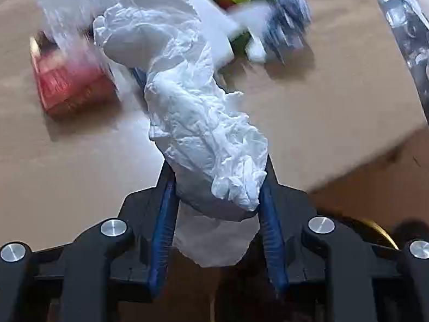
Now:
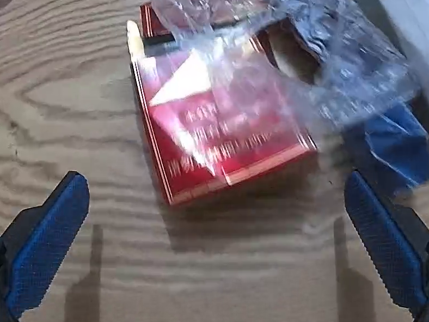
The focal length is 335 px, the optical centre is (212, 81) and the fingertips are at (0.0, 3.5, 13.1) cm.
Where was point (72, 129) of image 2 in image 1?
[8, 100]
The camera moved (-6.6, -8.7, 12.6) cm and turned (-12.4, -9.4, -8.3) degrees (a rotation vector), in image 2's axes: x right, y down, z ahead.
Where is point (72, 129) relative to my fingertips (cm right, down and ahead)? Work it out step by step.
Match in image 1: (8, 100)
Lens distortion: large, but it mostly cancels out here
Corrected for the turn = (8, 100) rotated by (12.4, 9.4, 8.3) degrees = (78, 4)
Disparity in y = 4 - 129 = -125 px
Pixels from centre = 4 - 81 = -77 px
Depth = (focal length × move down - pixels from centre × move ahead) / disparity = (335 × (-8.7) - (-77) × 12.6) / (-125) = (-2914.5 - (-970.2)) / (-125) = -1944.3 / (-125) = 15.6 cm
Right of the camera ≈ -7.0 cm
Down from the camera ≈ 2.4 cm
From the fingertips = (right, down, depth) - fingertips = (-7.0, 2.4, 15.6) - (0.0, 3.5, 13.1) = (-7.0, -1.1, 2.5) cm
Between the fingers? no
